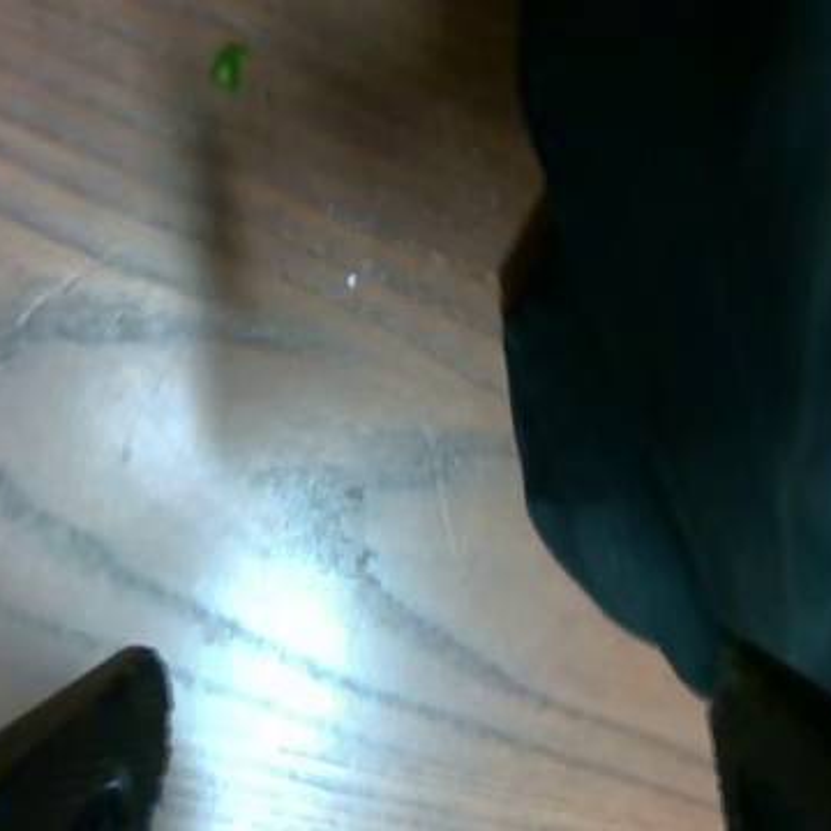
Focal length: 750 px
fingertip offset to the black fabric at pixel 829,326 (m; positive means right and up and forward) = (0.076, 0.027, 0.060)
